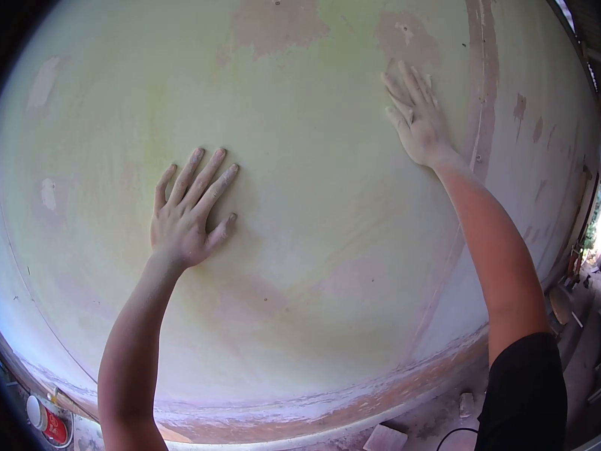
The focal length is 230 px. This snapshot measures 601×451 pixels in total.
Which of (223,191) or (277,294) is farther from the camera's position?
(277,294)

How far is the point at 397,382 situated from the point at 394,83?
115.6cm

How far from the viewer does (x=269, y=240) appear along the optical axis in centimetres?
37.6

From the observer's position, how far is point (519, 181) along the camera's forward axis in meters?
0.523

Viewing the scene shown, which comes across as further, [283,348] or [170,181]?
[283,348]

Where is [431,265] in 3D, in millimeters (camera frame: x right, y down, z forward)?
(322, 98, 499)

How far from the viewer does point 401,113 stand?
1.018 ft

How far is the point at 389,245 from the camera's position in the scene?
438 mm

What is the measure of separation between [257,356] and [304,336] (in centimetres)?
13.3

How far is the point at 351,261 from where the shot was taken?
433 millimetres

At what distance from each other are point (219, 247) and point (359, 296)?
315mm

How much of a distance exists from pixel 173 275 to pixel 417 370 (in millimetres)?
1095

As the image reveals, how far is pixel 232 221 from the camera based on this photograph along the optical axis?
0.336 meters

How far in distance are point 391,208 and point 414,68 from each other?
0.260 meters

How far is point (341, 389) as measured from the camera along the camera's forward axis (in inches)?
27.49

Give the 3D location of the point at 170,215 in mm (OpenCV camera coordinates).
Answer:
(-185, -15, 289)

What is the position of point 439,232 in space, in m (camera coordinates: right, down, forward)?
(0.315, 0.015, 0.456)

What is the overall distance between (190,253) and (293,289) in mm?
206

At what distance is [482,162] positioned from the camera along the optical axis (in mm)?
406

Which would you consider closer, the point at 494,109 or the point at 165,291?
the point at 165,291

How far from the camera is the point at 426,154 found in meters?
0.319
